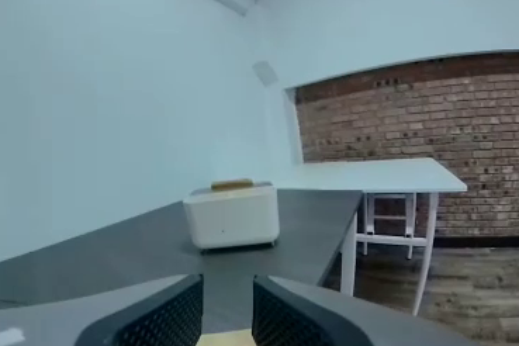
- What's the white toaster at (232, 214)'s width?
- Approx. 12.7 cm
- How long is the white toaster at (232, 214) at its longest point?
- Approx. 19.3 cm
